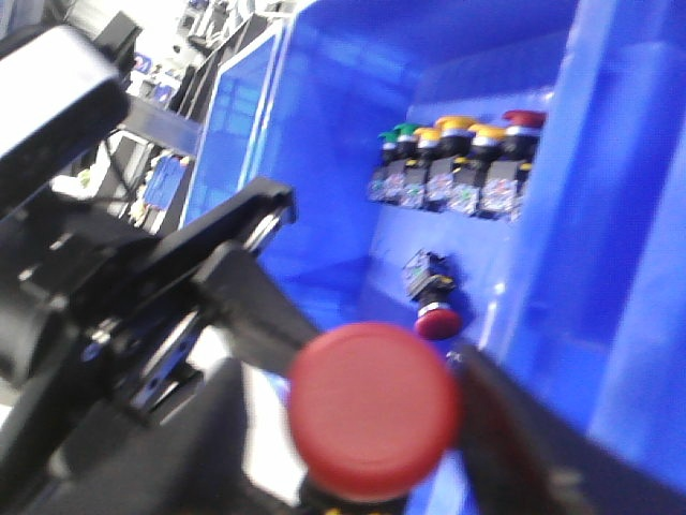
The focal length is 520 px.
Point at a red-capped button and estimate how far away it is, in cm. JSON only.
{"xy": [440, 324], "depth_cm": 44.6}
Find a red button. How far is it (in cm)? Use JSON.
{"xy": [375, 401], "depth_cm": 10.1}
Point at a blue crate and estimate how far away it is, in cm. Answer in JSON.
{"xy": [608, 67], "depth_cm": 17.4}
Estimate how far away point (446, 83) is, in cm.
54.7
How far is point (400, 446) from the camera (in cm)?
9.7
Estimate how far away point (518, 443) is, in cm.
7.7
